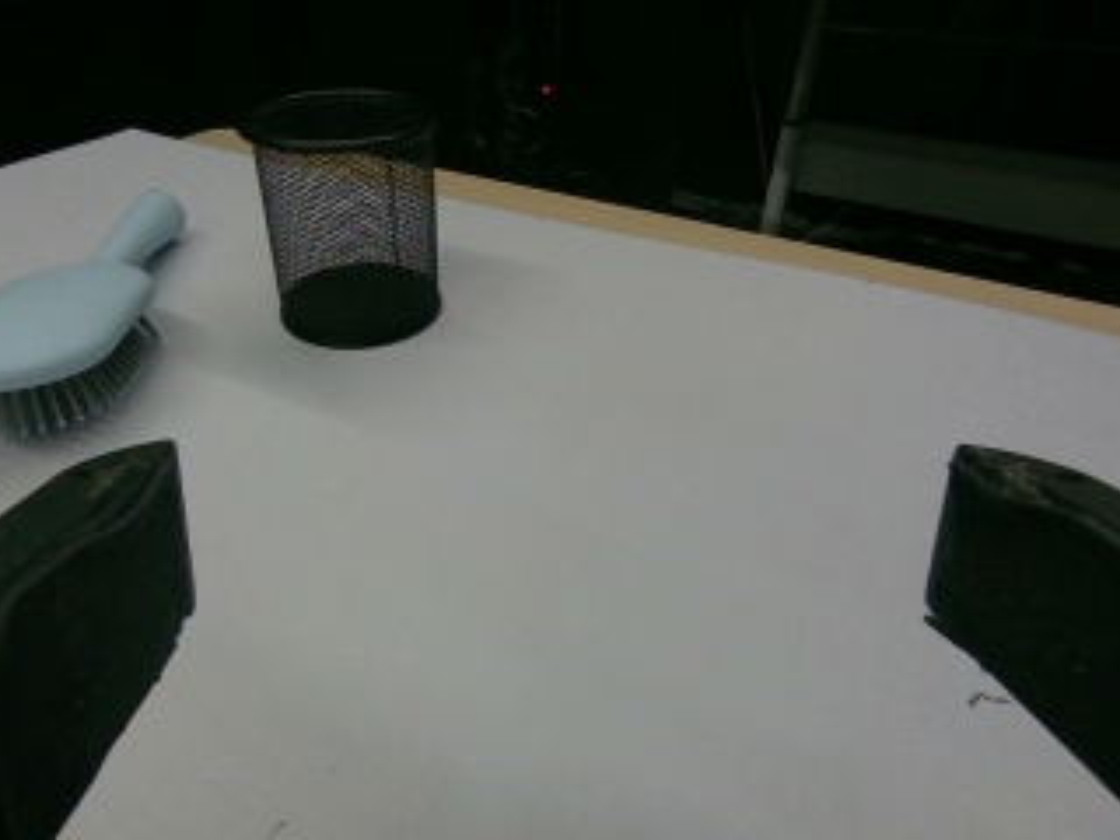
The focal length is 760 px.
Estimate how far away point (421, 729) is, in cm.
20.9
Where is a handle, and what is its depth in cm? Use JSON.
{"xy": [152, 222], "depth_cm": 44.0}
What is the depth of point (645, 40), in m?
1.73
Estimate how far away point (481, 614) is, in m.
0.24
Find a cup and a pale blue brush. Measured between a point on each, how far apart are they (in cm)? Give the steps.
Cup: at (358, 197), depth ~ 32.4 cm
Pale blue brush: at (40, 358), depth ~ 28.3 cm
Offset in the image plane ~ 13.3 cm
Depth offset = 32.4 - 28.3 = 4.1 cm
Straight-line distance = sqrt(offset in the image plane**2 + depth offset**2) = sqrt(13.3**2 + 4.1**2) = 13.9 cm
